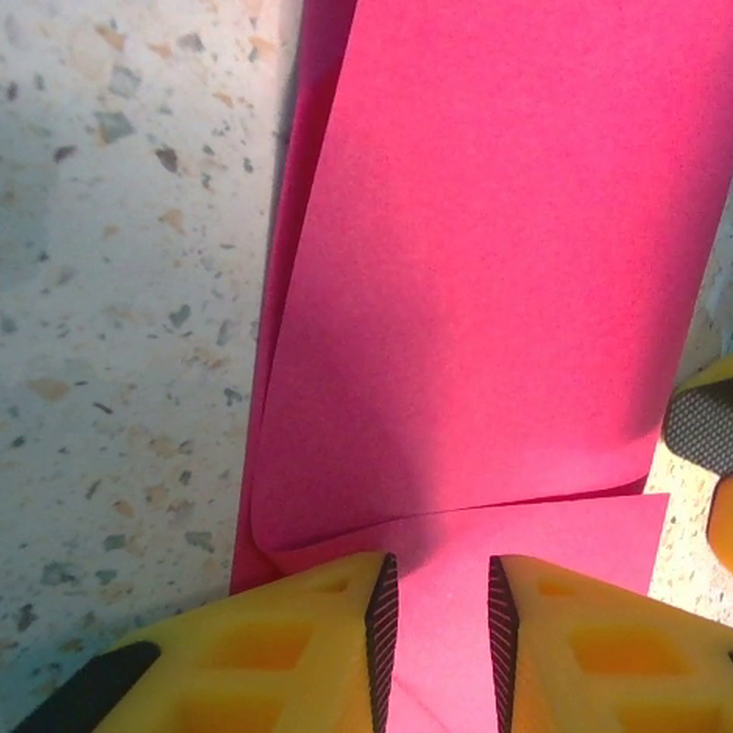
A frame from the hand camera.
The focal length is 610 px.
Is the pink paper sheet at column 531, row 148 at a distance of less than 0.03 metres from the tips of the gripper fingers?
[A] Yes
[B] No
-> B
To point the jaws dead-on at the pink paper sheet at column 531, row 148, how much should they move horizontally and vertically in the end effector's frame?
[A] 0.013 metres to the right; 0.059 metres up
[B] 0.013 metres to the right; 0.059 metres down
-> A
